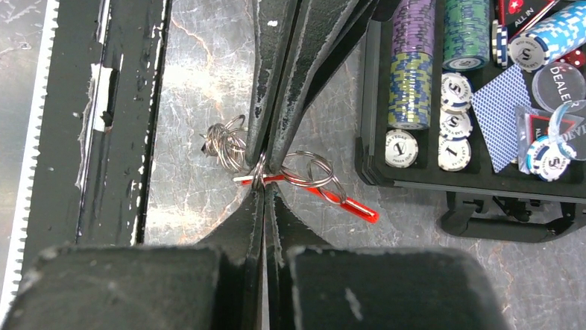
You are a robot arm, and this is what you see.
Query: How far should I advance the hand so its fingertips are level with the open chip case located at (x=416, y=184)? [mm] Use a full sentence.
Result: Moving straight along its axis, the tool tip reaches the level of the open chip case located at (x=416, y=184) after 84 mm.
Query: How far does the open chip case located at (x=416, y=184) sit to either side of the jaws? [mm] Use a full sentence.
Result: The lateral move that lines the hand up with the open chip case located at (x=416, y=184) is 140 mm right.
